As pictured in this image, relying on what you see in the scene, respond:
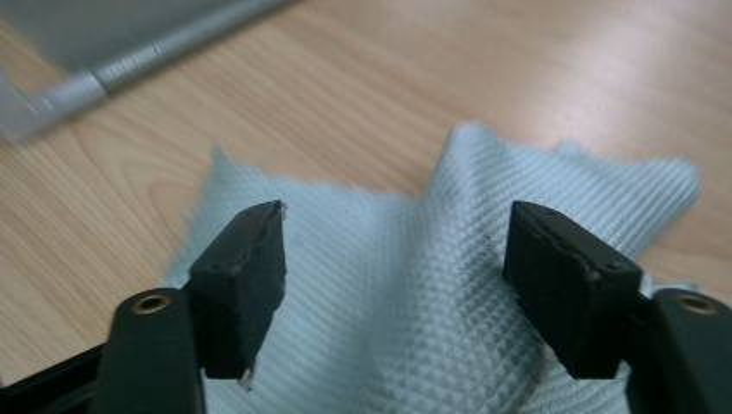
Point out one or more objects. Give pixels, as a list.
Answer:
- cloth (389, 302)

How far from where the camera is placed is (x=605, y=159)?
0.580ft

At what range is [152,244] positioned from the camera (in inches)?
4.93

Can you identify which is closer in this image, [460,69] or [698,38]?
[460,69]

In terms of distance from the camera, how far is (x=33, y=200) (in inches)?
5.01

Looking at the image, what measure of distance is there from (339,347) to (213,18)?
0.176 meters

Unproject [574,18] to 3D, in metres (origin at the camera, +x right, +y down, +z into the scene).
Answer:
(0.138, -0.125, 0.247)

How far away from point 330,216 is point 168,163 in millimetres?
66

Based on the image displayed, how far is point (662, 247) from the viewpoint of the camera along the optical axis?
0.506ft

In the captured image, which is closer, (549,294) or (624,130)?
(549,294)

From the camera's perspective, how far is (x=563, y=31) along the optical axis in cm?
23.6

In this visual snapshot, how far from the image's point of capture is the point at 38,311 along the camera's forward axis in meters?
0.110

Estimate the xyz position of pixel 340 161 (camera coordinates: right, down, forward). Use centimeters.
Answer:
(-1.0, -1.9, 15.5)

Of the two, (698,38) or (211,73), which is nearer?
(211,73)

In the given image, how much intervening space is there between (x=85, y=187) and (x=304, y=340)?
9.6 centimetres

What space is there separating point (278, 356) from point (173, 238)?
5.4cm

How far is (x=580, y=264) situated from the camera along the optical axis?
0.068 metres

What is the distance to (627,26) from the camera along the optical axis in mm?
251
